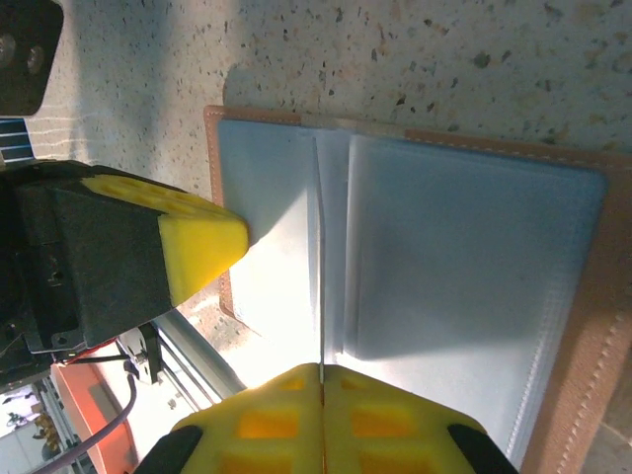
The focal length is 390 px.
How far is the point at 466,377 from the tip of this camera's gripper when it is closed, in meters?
0.046

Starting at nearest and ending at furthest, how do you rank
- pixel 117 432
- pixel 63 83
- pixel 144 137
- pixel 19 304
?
pixel 19 304 < pixel 144 137 < pixel 63 83 < pixel 117 432

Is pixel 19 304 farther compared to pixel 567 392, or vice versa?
pixel 19 304

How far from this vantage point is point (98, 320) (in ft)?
0.448

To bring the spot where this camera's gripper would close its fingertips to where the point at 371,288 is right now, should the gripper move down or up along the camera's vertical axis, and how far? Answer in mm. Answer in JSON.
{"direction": "up", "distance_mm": 19}

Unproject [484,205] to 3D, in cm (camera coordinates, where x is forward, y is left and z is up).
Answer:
(9.5, -4.1, 0.9)

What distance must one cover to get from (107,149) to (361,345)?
254 millimetres

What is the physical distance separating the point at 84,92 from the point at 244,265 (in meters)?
0.213

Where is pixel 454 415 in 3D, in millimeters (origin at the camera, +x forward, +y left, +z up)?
(66, -23, -30)

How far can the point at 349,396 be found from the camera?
2.88 inches

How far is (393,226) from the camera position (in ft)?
0.379

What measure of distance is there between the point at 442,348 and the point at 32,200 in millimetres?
139

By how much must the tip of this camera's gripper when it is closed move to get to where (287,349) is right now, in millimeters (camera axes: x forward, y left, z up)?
(89, 15, -16)

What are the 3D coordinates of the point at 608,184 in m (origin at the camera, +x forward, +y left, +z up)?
(0.077, -0.059, 0.011)

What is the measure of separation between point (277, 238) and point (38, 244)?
84mm

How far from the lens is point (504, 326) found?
99 mm

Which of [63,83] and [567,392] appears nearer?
[567,392]

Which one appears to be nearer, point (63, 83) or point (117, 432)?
point (63, 83)

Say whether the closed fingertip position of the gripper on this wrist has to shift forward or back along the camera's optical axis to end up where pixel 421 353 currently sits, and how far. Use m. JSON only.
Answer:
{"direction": "forward", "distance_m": 0.029}

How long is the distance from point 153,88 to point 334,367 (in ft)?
0.616

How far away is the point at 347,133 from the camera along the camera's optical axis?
12.0 centimetres

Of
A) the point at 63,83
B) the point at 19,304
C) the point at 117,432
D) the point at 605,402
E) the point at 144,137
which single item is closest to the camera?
the point at 605,402

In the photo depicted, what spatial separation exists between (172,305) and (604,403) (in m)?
0.131

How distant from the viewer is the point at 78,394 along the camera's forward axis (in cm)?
62.3

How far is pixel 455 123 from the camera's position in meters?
0.096

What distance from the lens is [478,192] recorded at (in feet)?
0.313

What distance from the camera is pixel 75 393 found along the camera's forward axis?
24.58 inches
